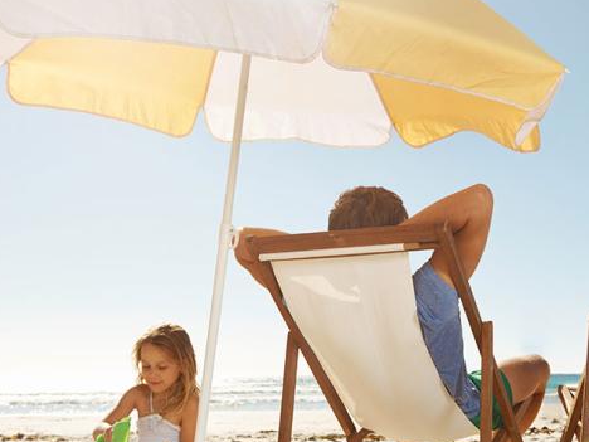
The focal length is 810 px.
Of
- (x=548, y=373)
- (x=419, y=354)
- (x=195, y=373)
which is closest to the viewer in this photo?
(x=419, y=354)

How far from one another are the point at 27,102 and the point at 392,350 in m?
2.21

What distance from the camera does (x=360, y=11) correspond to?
7.57ft

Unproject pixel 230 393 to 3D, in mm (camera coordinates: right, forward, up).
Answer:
(-1647, 21824, -4545)

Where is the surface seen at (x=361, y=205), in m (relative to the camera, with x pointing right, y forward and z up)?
(0.24, 2.87, 0.05)

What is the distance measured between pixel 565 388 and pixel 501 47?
1691 mm

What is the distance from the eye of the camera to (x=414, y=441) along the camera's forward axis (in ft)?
10.4

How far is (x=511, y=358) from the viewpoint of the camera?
323 centimetres

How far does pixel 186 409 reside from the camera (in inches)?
154

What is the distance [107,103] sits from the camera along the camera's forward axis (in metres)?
4.13

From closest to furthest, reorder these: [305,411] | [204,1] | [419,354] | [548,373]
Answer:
[204,1]
[419,354]
[548,373]
[305,411]

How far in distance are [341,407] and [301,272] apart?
69 centimetres

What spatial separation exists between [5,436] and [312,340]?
6.57m

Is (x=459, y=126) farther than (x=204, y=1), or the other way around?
(x=459, y=126)

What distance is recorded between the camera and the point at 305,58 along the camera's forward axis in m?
2.23

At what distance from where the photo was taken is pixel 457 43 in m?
2.46

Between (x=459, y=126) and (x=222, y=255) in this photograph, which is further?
(x=459, y=126)

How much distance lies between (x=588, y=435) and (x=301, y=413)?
46.6 feet

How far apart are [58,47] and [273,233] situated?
1.79 m

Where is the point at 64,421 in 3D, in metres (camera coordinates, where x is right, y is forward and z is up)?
(-4.06, 15.10, -3.56)

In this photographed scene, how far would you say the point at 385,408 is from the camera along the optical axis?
9.79 feet

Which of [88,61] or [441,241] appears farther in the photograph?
[88,61]

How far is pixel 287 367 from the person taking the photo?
9.99 ft
